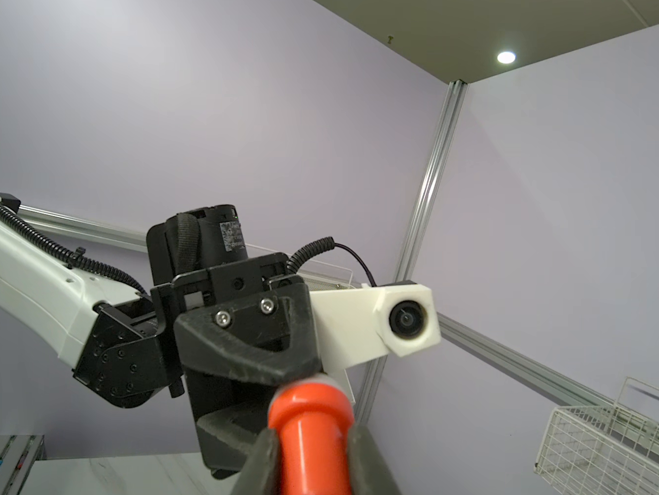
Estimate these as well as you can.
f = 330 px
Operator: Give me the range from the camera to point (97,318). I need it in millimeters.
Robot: About 237 millimeters.
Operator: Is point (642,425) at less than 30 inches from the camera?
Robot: Yes.
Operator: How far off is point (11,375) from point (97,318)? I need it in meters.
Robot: About 0.556 meters.
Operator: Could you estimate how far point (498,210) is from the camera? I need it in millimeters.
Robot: About 716 millimeters.
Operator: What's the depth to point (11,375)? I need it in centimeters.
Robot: About 56.9 centimeters.
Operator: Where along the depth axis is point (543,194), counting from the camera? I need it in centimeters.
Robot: About 64.2 centimeters.
